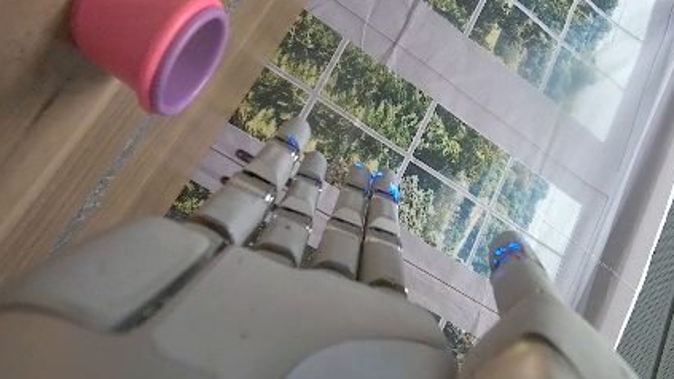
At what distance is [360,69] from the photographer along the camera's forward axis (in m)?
0.636

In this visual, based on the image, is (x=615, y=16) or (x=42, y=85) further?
(x=615, y=16)

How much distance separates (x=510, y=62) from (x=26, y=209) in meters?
0.744

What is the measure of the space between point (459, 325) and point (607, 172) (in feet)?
1.498

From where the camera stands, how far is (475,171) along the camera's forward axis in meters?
0.661

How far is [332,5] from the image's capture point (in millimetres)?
635

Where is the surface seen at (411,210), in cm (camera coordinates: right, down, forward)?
(13.9, 3.6, 63.7)

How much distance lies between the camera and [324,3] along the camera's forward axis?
0.633 meters

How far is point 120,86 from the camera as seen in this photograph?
25.7cm

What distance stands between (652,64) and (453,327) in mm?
741

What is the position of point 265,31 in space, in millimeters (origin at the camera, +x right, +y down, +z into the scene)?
(-92, -195, 491)

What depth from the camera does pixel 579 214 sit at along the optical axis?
69.2 centimetres

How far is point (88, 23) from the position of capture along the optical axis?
0.597ft

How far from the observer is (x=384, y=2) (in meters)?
0.652

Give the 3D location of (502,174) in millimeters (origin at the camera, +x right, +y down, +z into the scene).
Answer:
(331, -28, 670)

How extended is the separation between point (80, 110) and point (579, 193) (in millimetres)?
810

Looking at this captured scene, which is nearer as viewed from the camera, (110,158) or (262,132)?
(110,158)

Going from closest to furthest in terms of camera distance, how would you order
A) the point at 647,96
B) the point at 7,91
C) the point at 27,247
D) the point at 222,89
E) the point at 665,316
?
the point at 7,91 → the point at 27,247 → the point at 222,89 → the point at 647,96 → the point at 665,316

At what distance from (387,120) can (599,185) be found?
0.492 metres

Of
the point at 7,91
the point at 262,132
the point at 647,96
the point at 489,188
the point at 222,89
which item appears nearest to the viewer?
the point at 7,91

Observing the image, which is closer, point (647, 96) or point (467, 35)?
point (467, 35)

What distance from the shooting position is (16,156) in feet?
0.685

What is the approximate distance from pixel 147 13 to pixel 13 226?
0.157 metres
